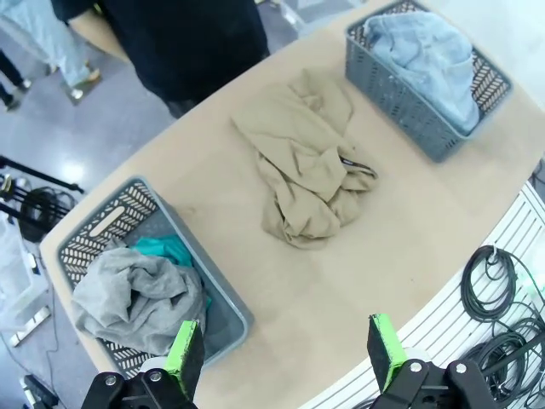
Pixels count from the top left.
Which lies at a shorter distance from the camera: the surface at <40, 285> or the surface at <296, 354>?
surface at <296, 354>
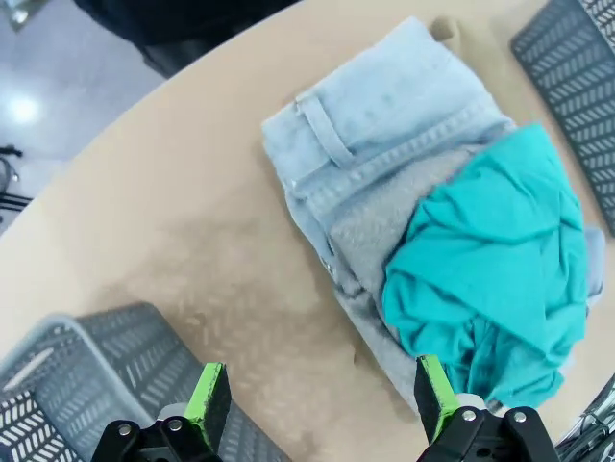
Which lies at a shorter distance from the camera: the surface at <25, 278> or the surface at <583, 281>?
surface at <583, 281>
